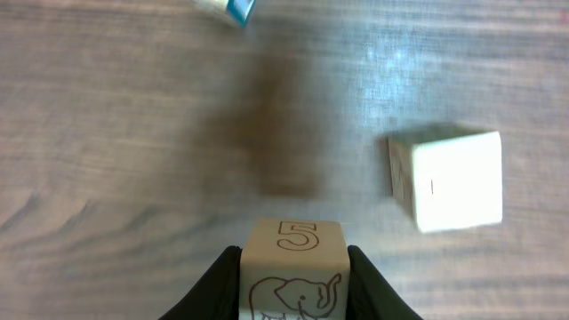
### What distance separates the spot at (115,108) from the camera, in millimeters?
134 mm.

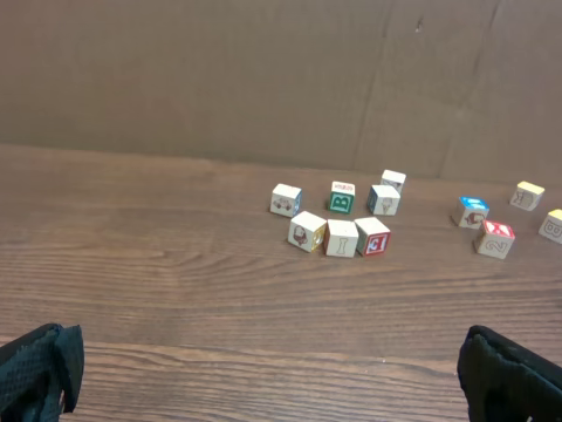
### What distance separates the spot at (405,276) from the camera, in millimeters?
407 mm.

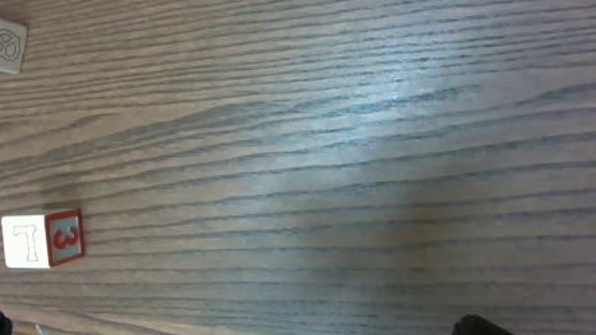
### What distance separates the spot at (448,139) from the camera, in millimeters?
206 mm.

